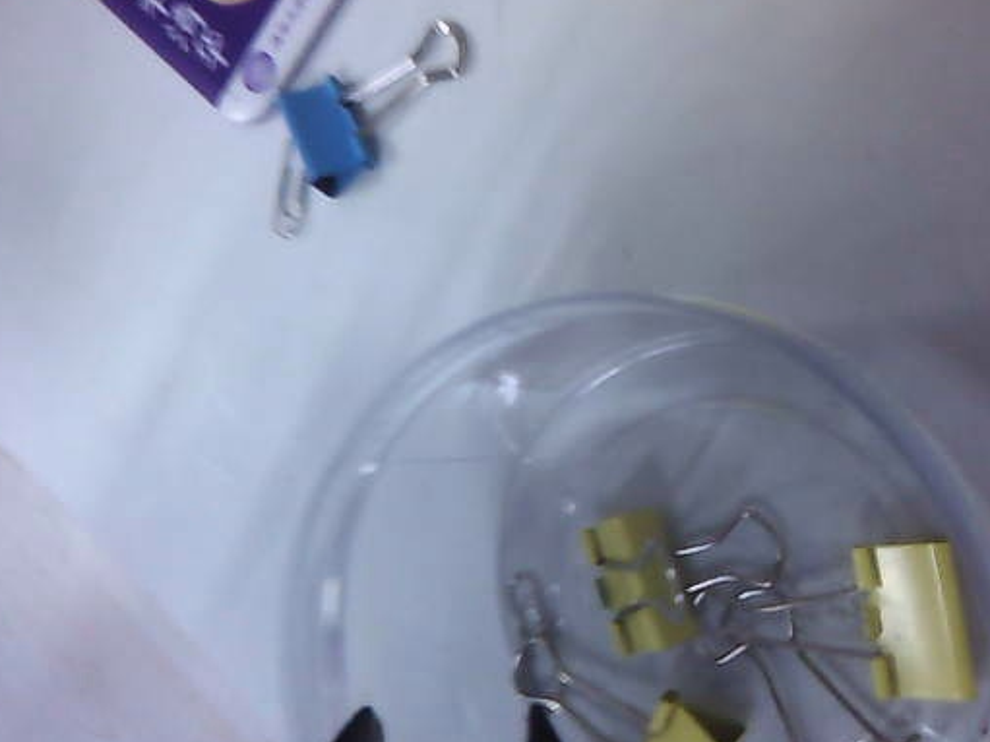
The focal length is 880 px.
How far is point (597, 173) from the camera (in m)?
0.191
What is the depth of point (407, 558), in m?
0.204
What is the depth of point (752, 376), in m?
0.173
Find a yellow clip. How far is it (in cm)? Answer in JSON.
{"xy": [909, 582], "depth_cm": 15.0}
